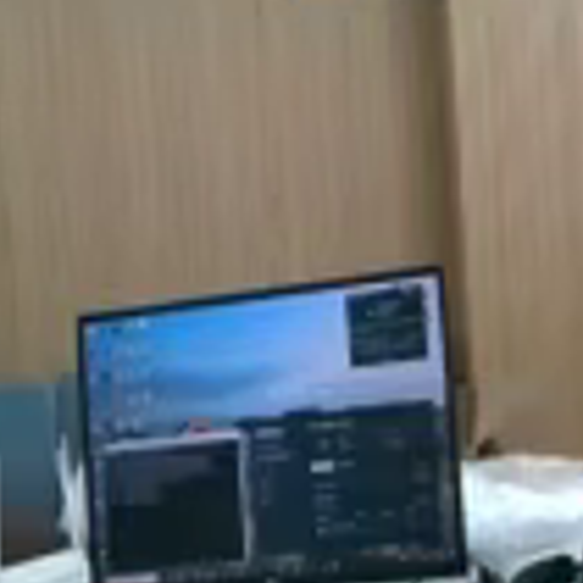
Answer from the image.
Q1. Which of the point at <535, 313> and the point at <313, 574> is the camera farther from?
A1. The point at <535, 313> is further away.

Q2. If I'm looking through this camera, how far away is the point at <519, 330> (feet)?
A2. Around 8.6 feet.

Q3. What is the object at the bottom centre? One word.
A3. Screen

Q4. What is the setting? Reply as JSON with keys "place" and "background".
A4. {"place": "indoors", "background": "light brown wood-grain panels"}

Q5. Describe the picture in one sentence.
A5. A blurry view of a switched-on screen showing a blue sky wallpaper and several dark windows, in front of a wood-grain wall or panel with whitish material at the sides.

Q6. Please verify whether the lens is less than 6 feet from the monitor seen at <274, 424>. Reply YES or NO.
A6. YES.

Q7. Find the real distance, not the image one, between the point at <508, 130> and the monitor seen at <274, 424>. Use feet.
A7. Looks like 5.7 feet.

